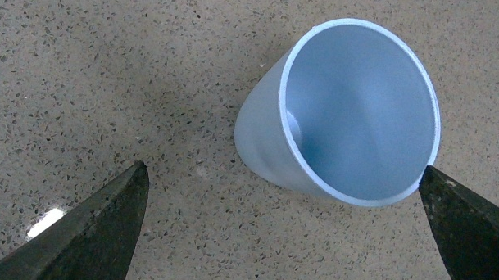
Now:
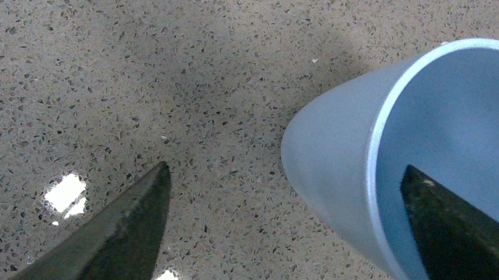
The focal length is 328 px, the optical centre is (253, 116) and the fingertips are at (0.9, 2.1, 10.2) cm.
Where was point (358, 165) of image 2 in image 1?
[279, 134]
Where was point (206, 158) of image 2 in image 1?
[175, 152]
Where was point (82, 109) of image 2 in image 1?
[66, 119]
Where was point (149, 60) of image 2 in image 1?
[121, 75]
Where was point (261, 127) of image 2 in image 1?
[221, 123]
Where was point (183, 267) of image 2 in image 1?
[162, 245]
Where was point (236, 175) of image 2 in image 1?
[202, 165]
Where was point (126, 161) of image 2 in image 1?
[107, 160]
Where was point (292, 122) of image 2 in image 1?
[238, 115]
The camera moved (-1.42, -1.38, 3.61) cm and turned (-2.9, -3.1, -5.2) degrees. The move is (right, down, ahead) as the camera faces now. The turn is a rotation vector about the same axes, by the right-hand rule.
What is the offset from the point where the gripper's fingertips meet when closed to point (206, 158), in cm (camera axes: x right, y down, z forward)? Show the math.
Same point in image 1: (175, 152)
Lens distortion: small
Corrected for the turn = (175, 152) rotated by (2.9, 3.1, 5.2) degrees = (192, 129)
Disparity in y = 129 - 158 = -29 px
Pixels from centre = 129 - 116 = 13 px
Depth = (focal length * move down - pixels from centre * move ahead) / disparity = (328 * (-1.38) - 13 * 3.61) / (-29) = (-452.64 - 46.93) / (-29) = -499.57 / (-29) = 17.2 cm
Right of the camera = (x - centre x) * depth / focal length = (206 - 253) * 17.2 / 328 = -2.5 cm
Down from the camera = (y - centre y) * depth / focal length = (158 - 116) * 17.2 / 328 = 2.2 cm
From the fingertips = (right, down, depth) - fingertips = (-2.5, 2.2, 17.2) - (0.9, 2.1, 10.2) = (-3.4, 0.1, 7.0) cm
Is that point where the fingertips would close? no
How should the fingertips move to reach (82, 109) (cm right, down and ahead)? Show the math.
Same point in image 1: (66, 119)
Lens distortion: small
Corrected for the turn = (66, 119) rotated by (2.9, 3.1, 5.2) degrees = (90, 87)
Disparity in y = 87 - 109 = -22 px
Pixels from centre = 87 - 116 = -29 px
Depth = (focal length * move down - pixels from centre * move ahead) / disparity = (328 * (-1.38) - (-29) * 3.61) / (-22) = (-452.64 - (-104.69)) / (-22) = -347.95 / (-22) = 15.8 cm
Right of the camera = (x - centre x) * depth / focal length = (82 - 253) * 15.8 / 328 = -8.2 cm
Down from the camera = (y - centre y) * depth / focal length = (109 - 116) * 15.8 / 328 = -0.3 cm
From the fingertips = (right, down, depth) - fingertips = (-8.2, -0.3, 15.8) - (0.9, 2.1, 10.2) = (-9.1, -2.4, 5.6) cm
Is that point where the fingertips would close? no
